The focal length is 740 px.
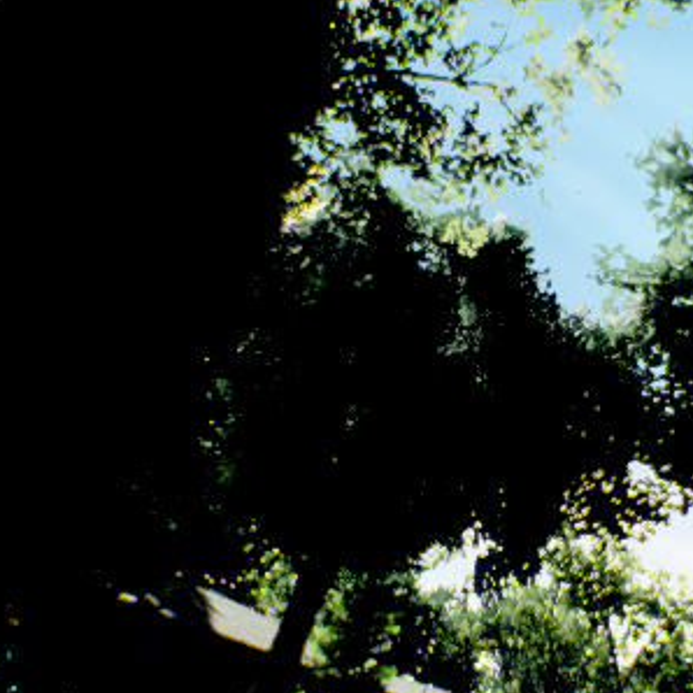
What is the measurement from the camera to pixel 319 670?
213 ft

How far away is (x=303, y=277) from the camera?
35471 mm

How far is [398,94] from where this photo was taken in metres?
12.5

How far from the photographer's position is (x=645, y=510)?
31.9 m

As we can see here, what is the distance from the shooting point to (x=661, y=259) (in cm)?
2784

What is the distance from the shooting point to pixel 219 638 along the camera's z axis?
134ft

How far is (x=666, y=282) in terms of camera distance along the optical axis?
101 feet
